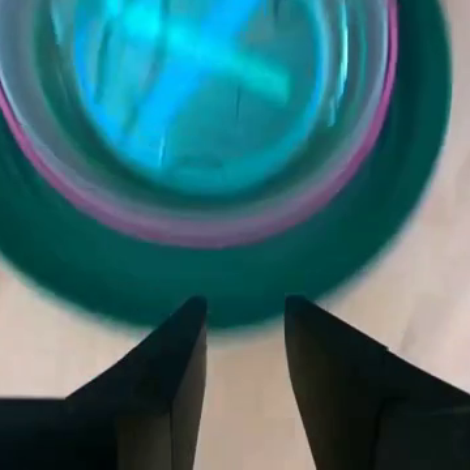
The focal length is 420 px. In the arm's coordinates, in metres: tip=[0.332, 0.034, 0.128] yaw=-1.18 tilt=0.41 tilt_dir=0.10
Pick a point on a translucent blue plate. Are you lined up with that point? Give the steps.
Translucent blue plate: pixel (188, 78)
Spot straight below the gripper: (202, 287)
Error right in the picture ≈ -0.007 m
Error up in the picture ≈ 0.102 m
Picture right, in the arm's axes = (cos(yaw), sin(yaw)) = (cos(-1.18), sin(-1.18)) = (0.381, -0.925)
Picture up, in the arm's axes = (-sin(yaw), cos(yaw)) = (0.925, 0.381)
Move = error right × picture right + error up × picture up = -0.007 × (0.381, -0.925) + 0.102 × (0.925, 0.381) = (0.092, 0.045) m
Target = tip + move = (0.332, 0.034) + (0.092, 0.045) = (0.424, 0.079) m
Length of the move = √(0.092² + 0.045²) = 0.102 m
Lined up (within 0.02 m)? 0.102 ≥ 0.02, so no
